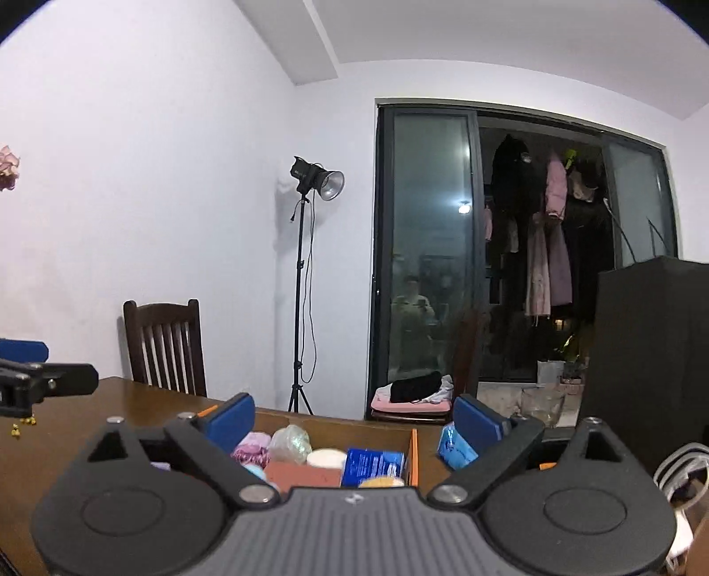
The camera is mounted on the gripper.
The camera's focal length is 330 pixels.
[request] Would the spot at pixel 234,381 be farther from the viewpoint than the spot at pixel 490,329? Yes or no?
[reply] no
[request] What's the camera depth reading for the spot at pixel 240,323?
[reply] approx. 1.61 m
[request] the spot at pixel 104,145 further than 0.3 m from cam
Yes or no?
[reply] yes
[request] From the camera, how far is the spot at pixel 353,107?
[reply] approx. 1.87 m
[request] Q: distance between the spot at pixel 510,362 and the spot at pixel 353,107?
[reply] approx. 2.88 m
